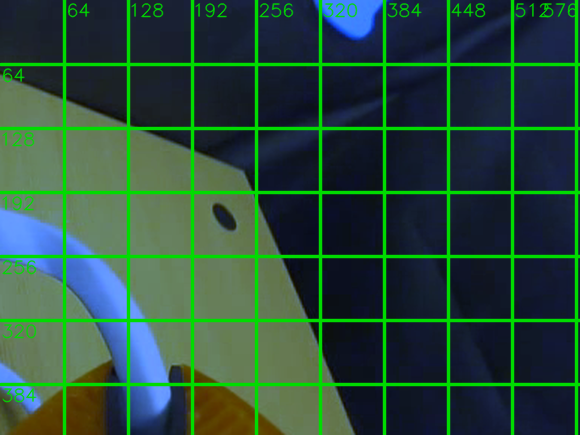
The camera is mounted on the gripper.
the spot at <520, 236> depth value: 93.9 cm.
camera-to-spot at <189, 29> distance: 55.1 cm.
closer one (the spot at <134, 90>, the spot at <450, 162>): The spot at <134, 90>.
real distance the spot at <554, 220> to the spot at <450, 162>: 29.9 cm.
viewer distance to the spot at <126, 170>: 59.3 cm.
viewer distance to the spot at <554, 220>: 92.8 cm.
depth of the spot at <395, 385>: 103.2 cm.
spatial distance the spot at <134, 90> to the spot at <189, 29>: 13.0 cm.
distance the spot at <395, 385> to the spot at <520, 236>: 45.4 cm.
